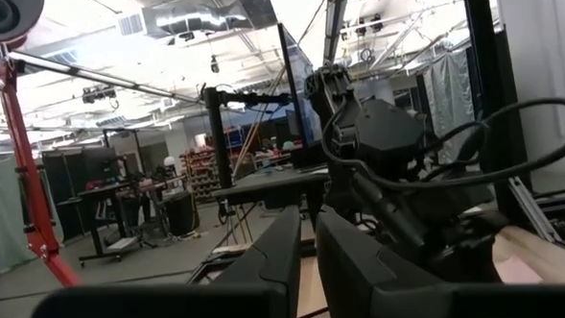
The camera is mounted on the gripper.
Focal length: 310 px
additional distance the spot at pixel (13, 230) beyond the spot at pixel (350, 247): 12 ft
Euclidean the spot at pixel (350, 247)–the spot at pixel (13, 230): 16 ft
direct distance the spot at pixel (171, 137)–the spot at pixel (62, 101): 5 ft
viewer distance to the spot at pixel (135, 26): 12 ft
